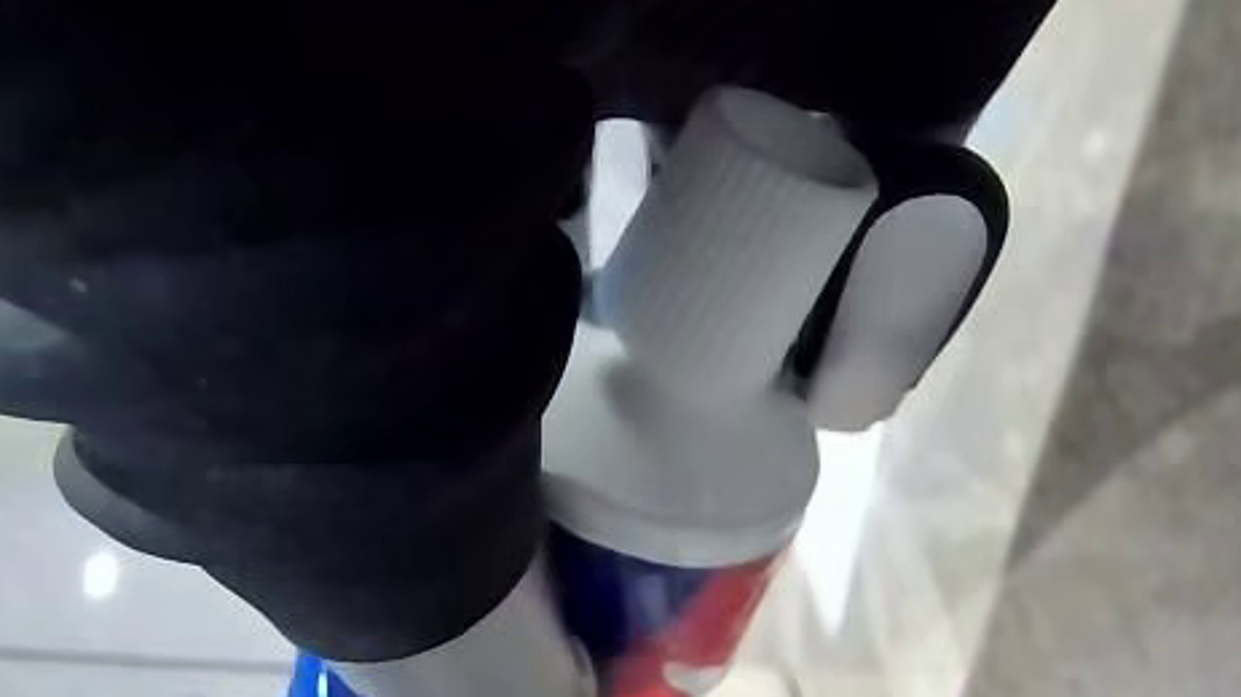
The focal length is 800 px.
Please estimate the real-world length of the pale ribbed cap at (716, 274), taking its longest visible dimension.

3.2cm

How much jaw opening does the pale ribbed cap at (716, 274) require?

2.1cm

